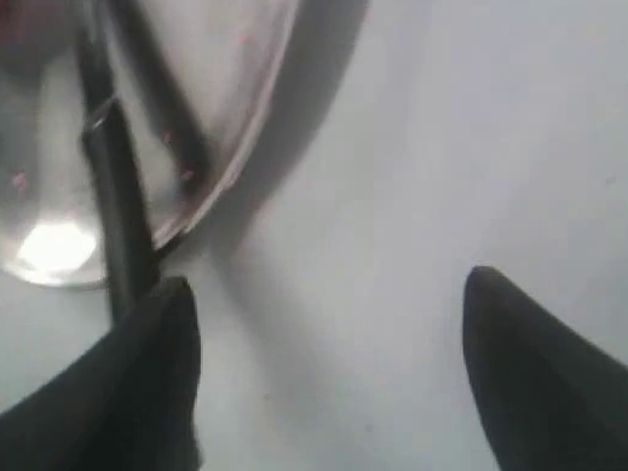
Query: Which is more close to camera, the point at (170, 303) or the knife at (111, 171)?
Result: The point at (170, 303), it seems.
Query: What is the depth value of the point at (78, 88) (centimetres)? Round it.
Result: It's about 23 centimetres away.
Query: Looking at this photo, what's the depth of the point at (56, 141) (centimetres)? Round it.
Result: 25 centimetres, roughly.
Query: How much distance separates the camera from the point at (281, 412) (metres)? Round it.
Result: Approximately 0.20 metres.
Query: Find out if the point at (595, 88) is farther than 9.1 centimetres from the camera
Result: yes
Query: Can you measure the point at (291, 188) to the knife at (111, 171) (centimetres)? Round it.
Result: About 5 centimetres apart.
